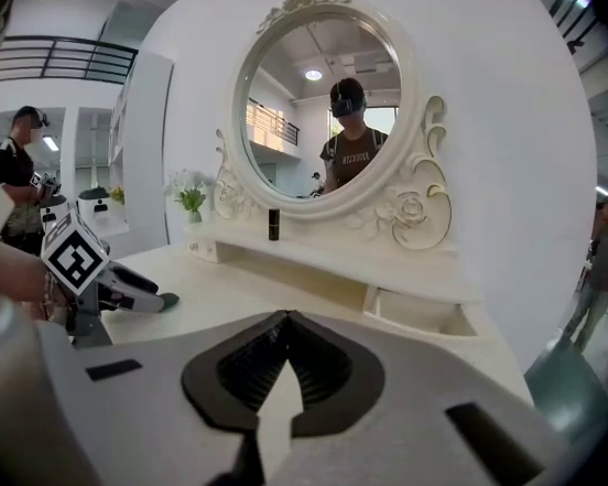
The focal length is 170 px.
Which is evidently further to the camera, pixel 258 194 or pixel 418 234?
pixel 258 194

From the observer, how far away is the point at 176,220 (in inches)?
31.83

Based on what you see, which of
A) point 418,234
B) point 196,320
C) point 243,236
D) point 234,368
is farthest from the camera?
point 243,236

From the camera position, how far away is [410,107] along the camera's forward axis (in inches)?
9.06

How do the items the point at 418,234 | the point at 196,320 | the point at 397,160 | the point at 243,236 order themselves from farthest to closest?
the point at 243,236, the point at 418,234, the point at 397,160, the point at 196,320

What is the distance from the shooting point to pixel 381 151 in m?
0.283

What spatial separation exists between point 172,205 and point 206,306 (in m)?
0.881

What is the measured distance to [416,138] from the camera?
0.249 metres

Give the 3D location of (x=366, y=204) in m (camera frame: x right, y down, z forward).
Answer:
(0.132, -0.079, 0.335)

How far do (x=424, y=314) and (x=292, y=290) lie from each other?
0.252 m

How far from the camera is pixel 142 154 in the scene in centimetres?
64.5

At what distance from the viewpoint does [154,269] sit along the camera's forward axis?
14.08 inches

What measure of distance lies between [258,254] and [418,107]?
550mm

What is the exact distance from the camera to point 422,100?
21.6 cm

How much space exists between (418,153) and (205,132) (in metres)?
0.726

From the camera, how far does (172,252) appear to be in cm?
47.1

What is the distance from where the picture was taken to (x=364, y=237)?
14.01 inches

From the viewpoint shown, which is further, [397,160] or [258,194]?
[258,194]

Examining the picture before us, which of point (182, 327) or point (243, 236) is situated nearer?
point (182, 327)

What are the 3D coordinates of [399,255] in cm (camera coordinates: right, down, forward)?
(19.9, 2.7, 32.7)

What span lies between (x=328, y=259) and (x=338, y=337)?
225 millimetres

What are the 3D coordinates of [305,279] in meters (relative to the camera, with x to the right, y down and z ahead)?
(0.005, 0.088, 0.399)

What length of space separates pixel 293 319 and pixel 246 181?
43.6 centimetres
